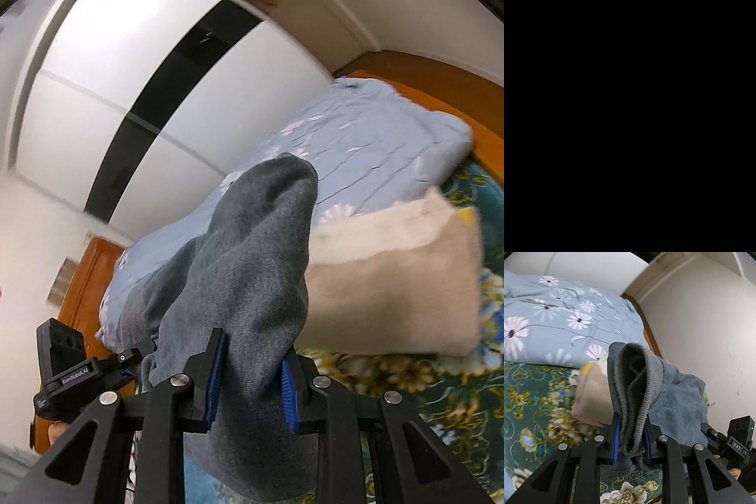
1. Am I right that pixel column 162, row 205 is closer to the camera than the wooden headboard @ column 88, row 279, or not? Write 1 for yes and 0 for no.
0
2. Am I right that pixel column 273, row 434 is closer to the camera than pixel column 289, row 131, or not? Write 1 for yes and 0 for no.
1
3. Am I right that pixel column 190, row 421 is closer to the camera than pixel column 134, row 112, or not? Write 1 for yes and 0 for no.
1
4. Am I right that pixel column 262, row 416 is closer to the camera than pixel column 301, row 399, or not? Write 1 for yes and 0 for no.
0
